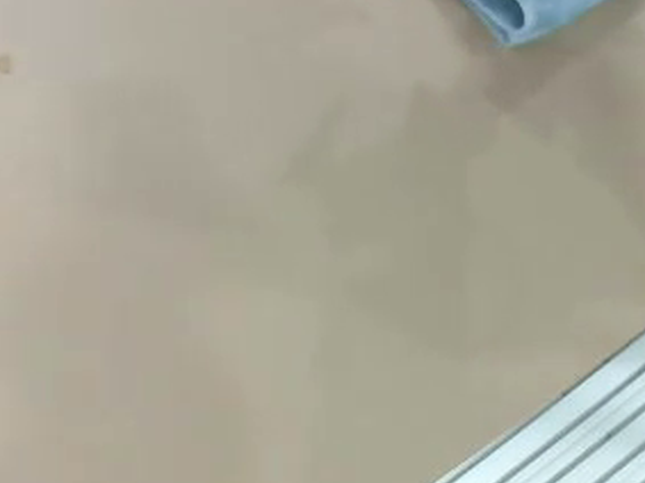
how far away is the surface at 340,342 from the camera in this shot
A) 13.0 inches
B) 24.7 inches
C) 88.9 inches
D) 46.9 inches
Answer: B
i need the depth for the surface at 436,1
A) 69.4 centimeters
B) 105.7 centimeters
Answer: A
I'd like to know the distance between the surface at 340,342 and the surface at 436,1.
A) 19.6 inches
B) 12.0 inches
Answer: B
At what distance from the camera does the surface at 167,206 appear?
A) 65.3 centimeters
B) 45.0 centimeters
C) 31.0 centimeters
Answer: A
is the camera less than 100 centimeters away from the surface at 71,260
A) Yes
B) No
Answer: A
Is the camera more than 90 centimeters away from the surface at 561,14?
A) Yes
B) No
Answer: B
